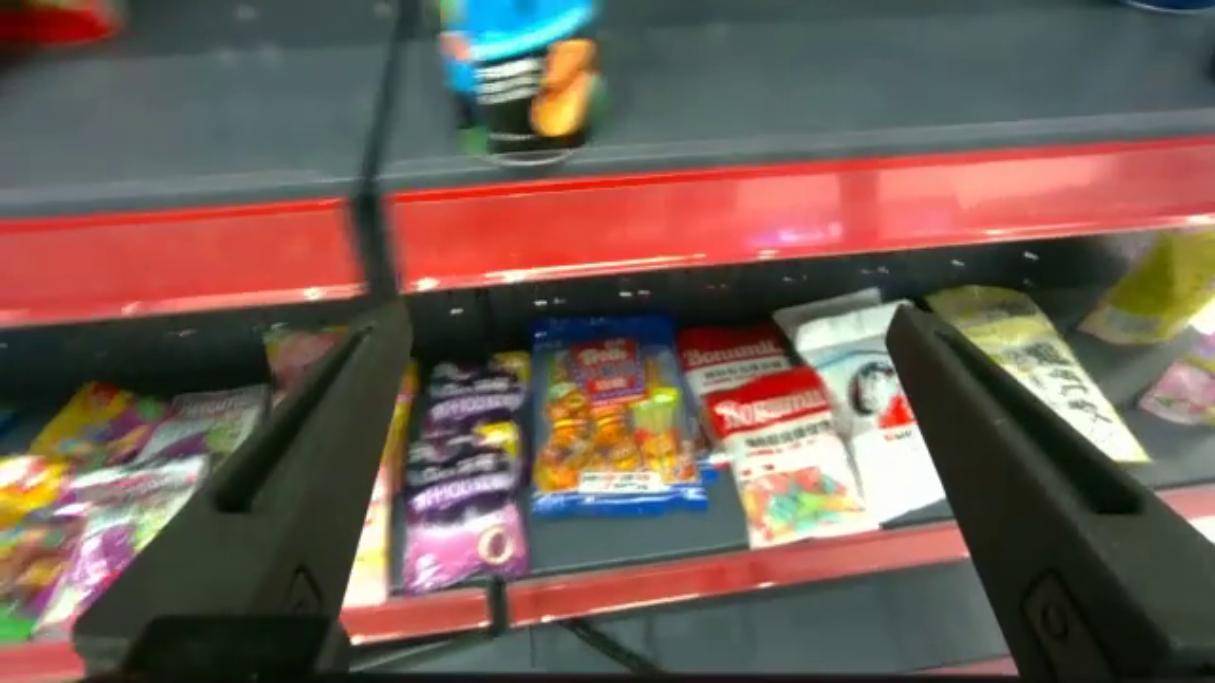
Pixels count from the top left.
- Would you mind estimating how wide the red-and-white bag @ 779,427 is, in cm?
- About 11 cm
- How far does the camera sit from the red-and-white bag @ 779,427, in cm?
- About 60 cm
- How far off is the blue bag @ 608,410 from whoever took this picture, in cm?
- About 61 cm
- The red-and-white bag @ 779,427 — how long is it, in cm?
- About 16 cm
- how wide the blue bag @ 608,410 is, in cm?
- About 16 cm
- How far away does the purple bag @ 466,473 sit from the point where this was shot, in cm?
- About 59 cm
